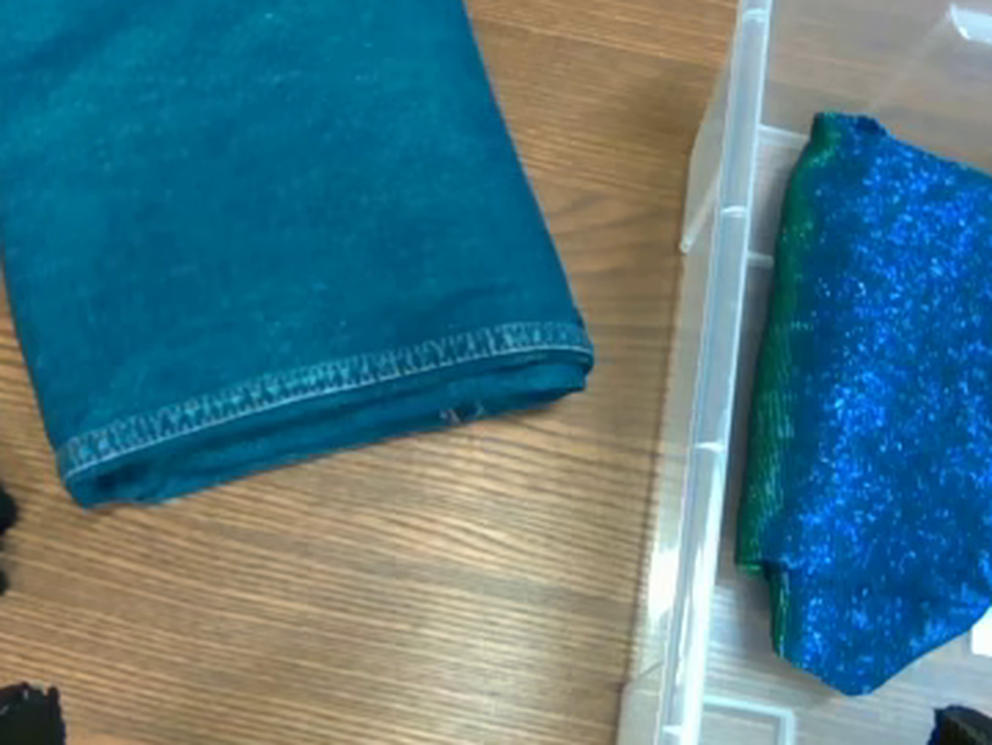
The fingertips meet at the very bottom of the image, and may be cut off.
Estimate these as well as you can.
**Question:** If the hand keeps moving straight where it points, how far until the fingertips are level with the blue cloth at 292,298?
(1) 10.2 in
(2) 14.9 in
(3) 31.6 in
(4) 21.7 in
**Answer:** 1

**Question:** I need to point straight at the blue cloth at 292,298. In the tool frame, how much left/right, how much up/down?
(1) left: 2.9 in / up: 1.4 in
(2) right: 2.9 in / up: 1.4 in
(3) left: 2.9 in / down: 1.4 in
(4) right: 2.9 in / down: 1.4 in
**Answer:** 3

